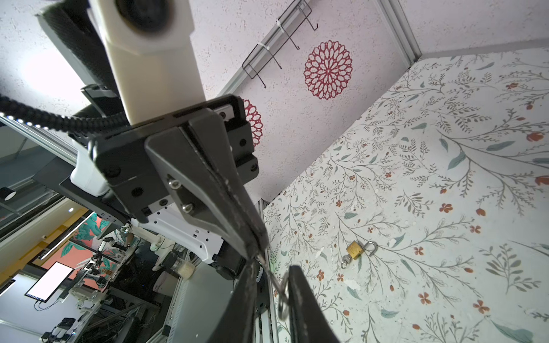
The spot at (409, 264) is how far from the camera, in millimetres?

300

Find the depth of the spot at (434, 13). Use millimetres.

516

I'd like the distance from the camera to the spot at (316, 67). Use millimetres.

648

